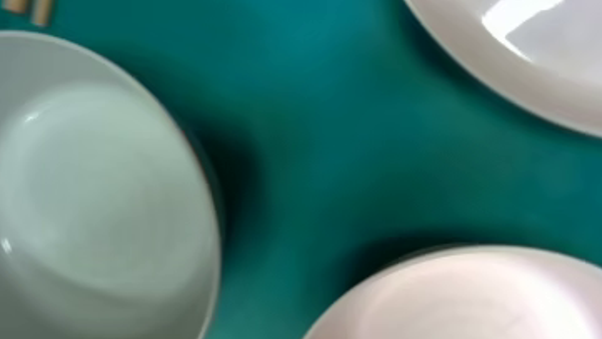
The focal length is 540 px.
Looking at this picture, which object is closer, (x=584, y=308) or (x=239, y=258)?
(x=584, y=308)

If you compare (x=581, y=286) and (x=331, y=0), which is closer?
(x=581, y=286)

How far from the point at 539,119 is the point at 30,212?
18.3 centimetres

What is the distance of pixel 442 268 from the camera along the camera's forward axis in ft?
0.574

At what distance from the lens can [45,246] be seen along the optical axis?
200 mm

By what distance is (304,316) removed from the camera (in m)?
0.199

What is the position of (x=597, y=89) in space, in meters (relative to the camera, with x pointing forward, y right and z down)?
(0.170, 0.091, -0.024)

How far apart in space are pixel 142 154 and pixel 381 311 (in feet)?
0.324

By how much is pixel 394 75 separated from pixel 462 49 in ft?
0.086

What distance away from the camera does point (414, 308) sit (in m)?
0.182

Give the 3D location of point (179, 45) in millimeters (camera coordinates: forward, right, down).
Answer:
(194, -43, -43)

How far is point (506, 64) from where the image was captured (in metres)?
0.171

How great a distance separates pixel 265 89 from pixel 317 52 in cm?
2.2

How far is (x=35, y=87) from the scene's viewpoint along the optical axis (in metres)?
0.188

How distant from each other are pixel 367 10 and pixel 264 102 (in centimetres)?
4.6

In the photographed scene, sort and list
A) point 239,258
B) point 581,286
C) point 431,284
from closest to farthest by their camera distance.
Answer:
point 581,286 < point 431,284 < point 239,258

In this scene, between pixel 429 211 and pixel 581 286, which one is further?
pixel 429 211

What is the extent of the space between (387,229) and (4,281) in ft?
0.468

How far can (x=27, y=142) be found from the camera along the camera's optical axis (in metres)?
0.195

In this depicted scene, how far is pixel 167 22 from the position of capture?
0.636ft

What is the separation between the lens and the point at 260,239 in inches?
7.80

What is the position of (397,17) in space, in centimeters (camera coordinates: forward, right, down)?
(18.4, 3.2, -5.0)

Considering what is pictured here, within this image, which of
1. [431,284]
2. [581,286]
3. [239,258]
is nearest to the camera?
[581,286]
